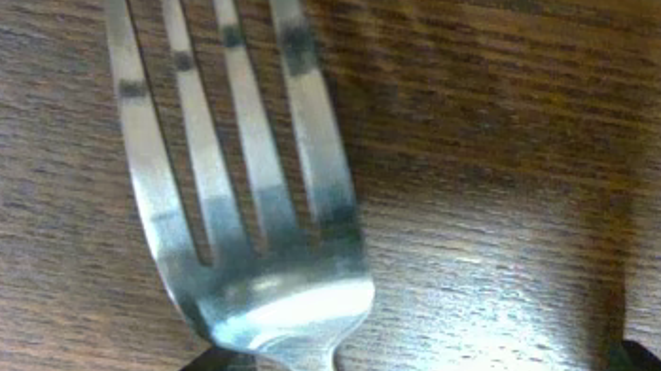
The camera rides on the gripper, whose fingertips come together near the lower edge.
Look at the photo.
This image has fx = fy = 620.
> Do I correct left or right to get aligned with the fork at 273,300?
I'm going with left.
